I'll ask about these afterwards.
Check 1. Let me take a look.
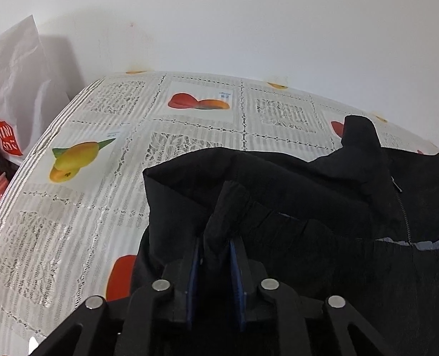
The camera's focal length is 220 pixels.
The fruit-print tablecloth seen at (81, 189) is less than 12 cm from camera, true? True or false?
false
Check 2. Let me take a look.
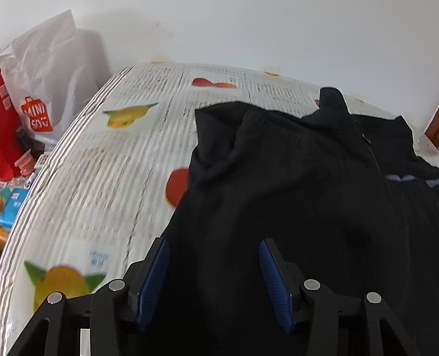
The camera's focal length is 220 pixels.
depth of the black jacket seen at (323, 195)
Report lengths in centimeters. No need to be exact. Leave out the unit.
18
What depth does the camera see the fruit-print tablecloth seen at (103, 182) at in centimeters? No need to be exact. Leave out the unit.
20
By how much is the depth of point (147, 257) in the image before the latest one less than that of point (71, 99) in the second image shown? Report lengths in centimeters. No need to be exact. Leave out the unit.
24
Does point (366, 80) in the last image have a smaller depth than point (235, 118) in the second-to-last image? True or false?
false
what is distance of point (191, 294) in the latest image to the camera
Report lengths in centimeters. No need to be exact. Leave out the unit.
11
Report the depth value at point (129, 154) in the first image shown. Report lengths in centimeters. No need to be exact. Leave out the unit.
21
